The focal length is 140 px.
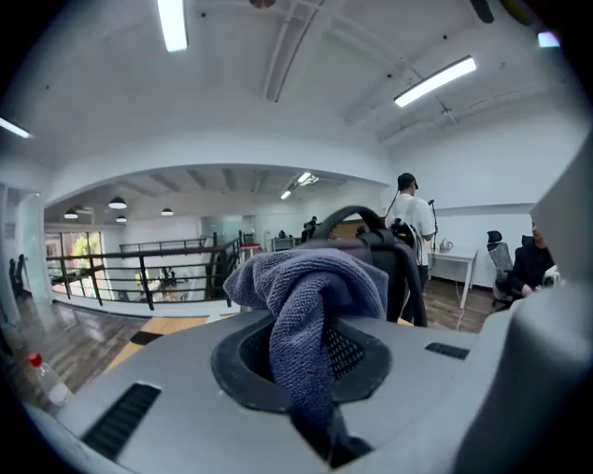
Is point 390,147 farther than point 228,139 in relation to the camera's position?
Yes

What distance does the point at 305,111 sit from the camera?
6.742ft

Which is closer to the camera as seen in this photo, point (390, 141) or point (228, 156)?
point (228, 156)

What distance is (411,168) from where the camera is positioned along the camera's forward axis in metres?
2.390

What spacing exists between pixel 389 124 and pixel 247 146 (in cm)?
286.9

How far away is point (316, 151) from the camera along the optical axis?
2.193m

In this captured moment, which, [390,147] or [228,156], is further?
[390,147]

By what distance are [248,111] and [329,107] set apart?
4.859 ft

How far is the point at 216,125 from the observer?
1639 millimetres

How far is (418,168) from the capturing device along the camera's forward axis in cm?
224.7

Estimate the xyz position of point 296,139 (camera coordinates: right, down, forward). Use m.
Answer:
(-0.001, -1.625, 2.072)

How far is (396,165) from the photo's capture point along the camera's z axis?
2.695 m

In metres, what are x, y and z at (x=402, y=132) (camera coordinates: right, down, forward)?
(2.252, -2.212, 2.150)

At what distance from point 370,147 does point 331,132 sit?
999 millimetres

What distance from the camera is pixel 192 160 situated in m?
1.588

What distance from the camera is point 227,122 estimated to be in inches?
66.51

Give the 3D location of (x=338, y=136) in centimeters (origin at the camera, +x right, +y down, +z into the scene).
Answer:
(80.5, -193.4, 231.7)

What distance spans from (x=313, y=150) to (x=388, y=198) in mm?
2167

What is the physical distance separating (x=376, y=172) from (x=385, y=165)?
413 millimetres

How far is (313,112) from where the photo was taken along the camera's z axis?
6.890ft

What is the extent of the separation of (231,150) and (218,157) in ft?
0.698
